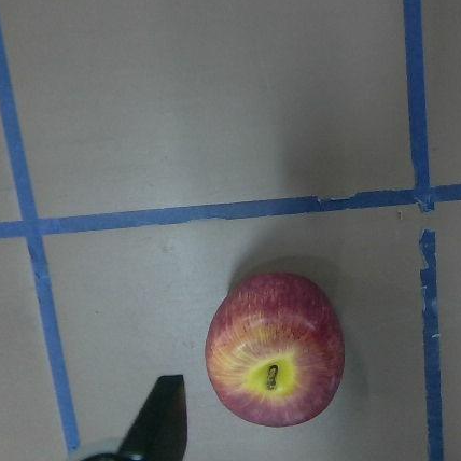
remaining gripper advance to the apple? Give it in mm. 89 millimeters
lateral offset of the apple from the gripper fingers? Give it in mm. 24 millimeters left
